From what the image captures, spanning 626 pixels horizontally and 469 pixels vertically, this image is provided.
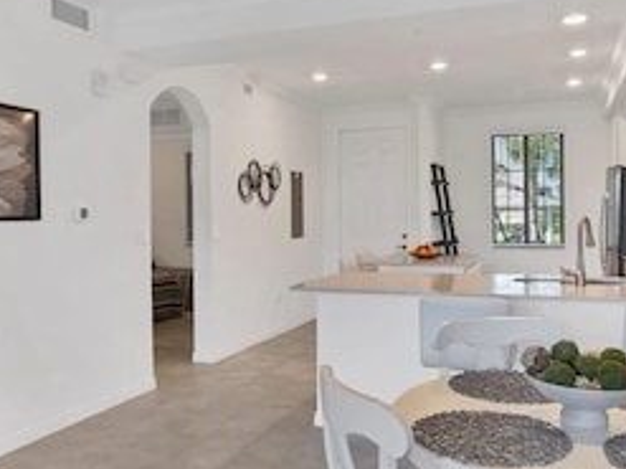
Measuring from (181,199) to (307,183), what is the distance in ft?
5.95

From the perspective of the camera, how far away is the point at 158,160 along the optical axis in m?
9.01

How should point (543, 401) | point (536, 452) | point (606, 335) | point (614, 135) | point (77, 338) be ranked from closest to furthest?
point (536, 452)
point (543, 401)
point (606, 335)
point (77, 338)
point (614, 135)

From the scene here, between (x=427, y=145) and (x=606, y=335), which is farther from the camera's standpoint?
(x=427, y=145)

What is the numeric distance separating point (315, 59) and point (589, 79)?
9.44 feet

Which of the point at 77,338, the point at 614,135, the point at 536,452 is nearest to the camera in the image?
the point at 536,452

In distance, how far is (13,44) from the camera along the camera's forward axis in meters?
3.69

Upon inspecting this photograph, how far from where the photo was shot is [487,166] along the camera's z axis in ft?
28.4

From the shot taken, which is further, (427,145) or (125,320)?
(427,145)

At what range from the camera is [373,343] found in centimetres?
386

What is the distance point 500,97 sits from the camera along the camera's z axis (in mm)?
7884

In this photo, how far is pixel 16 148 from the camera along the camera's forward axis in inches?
146

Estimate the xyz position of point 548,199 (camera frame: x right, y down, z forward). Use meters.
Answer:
(2.89, -0.45, 8.49)

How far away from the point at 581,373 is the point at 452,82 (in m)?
5.55

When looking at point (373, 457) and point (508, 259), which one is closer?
point (373, 457)

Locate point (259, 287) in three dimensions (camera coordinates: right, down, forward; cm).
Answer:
(-53, 52, 676)

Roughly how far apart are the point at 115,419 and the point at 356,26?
2751 millimetres

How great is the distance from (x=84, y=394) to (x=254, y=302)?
257 centimetres

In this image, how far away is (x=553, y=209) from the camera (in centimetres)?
848

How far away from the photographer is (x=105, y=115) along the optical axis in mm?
4389

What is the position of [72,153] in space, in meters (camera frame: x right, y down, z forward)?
(-1.47, -0.50, 4.14)

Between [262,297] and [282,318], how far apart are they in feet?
1.73

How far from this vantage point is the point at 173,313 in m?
8.29
